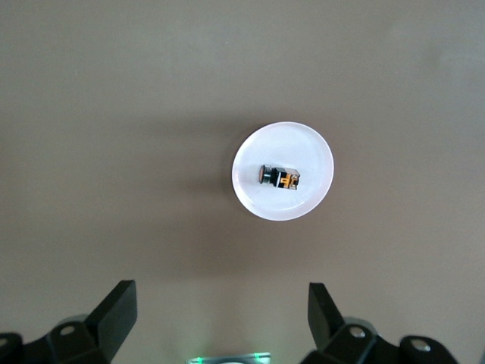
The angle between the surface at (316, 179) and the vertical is 80°.
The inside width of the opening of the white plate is 7 inches.
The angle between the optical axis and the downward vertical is 19°.
